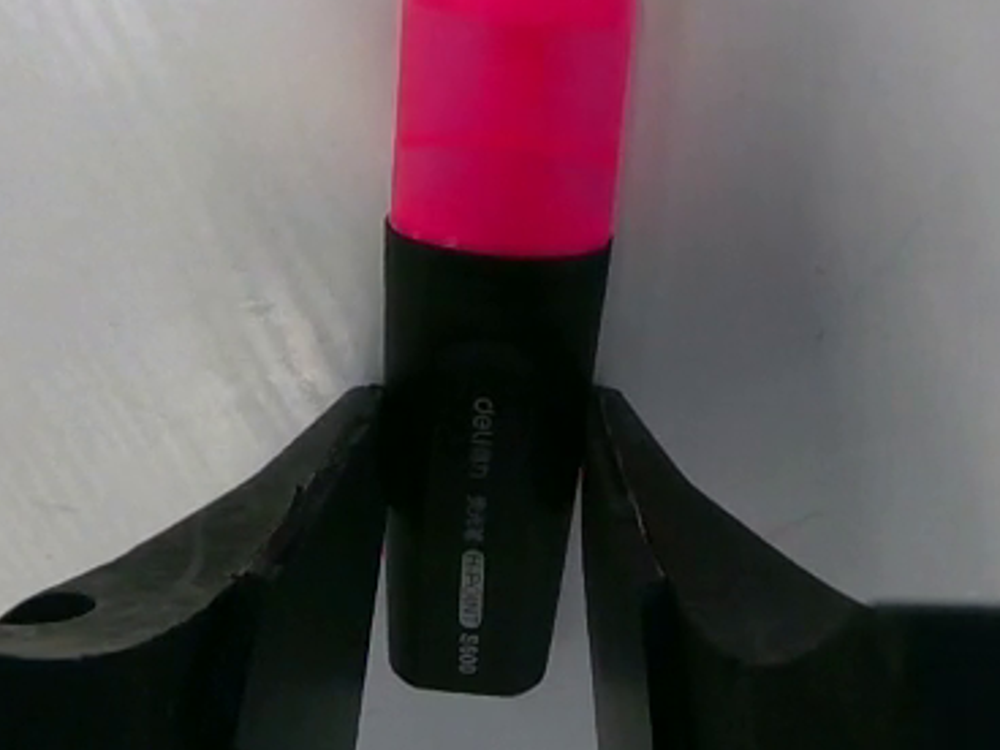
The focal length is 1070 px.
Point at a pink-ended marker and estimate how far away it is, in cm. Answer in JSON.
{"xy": [514, 36], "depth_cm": 11.2}
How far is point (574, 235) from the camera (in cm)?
12.2
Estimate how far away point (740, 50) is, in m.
0.129
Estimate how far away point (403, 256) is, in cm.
12.6
